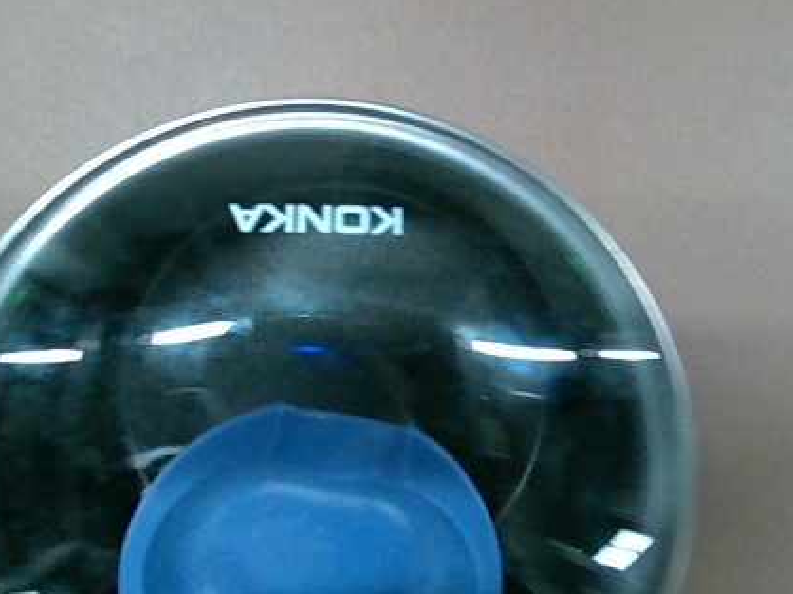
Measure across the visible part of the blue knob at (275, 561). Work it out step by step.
True span ≈ 6.5 cm
Opposite edges: (120, 561), (499, 561)
Span in the image = 499 - 120 = 379 px
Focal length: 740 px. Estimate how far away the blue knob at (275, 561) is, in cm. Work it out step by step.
Distance from the camera = focal length × true span / span in the image = 740 × 6.5 / 379 = 12.7 cm
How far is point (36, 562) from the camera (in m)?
0.167
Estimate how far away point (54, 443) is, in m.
0.172
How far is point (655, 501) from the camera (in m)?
0.174
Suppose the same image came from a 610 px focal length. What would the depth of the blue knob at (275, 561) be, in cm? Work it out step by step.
Distance from the camera = focal length × true span / span in the image = 610 × 6.5 / 379 = 10.5 cm
